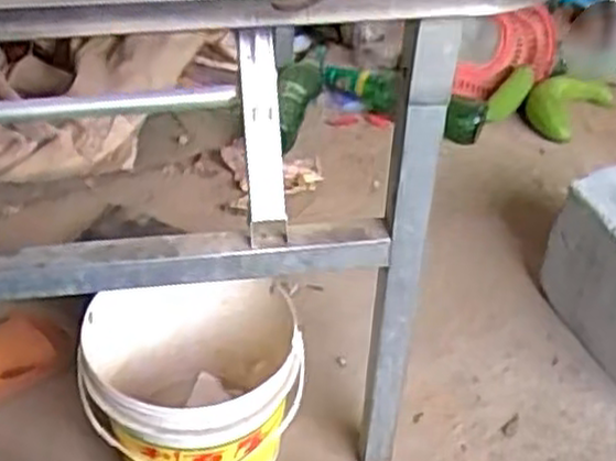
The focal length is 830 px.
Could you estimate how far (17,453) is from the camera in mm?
893

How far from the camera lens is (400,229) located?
684mm

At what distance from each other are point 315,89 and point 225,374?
0.57m

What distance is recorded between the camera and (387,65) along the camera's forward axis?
1.38m

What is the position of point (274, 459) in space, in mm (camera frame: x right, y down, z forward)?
(-36, 247, 873)

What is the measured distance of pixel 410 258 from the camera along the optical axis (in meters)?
0.70

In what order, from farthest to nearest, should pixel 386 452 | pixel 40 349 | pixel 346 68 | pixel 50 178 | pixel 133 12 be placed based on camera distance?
pixel 346 68 → pixel 50 178 → pixel 40 349 → pixel 386 452 → pixel 133 12

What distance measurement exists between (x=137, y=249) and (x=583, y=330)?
603 millimetres

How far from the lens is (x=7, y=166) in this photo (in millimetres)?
1200

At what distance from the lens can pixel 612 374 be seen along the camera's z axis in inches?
38.10

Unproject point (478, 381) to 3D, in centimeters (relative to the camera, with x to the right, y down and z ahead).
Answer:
(20.8, 18.6, 100.1)

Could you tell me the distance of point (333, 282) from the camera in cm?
110.2

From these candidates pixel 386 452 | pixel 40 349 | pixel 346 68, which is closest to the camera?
pixel 386 452

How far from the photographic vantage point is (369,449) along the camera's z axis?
0.88 meters

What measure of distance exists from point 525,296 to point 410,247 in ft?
1.50

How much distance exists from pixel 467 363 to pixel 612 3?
711 millimetres

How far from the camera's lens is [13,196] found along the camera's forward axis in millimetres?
1209

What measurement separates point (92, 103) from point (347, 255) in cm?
23.0

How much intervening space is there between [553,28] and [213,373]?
847 millimetres

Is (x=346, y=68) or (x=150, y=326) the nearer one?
(x=150, y=326)

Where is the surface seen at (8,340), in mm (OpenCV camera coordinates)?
(-343, 128, 947)

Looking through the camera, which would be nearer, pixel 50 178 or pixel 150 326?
pixel 150 326

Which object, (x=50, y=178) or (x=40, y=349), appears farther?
(x=50, y=178)
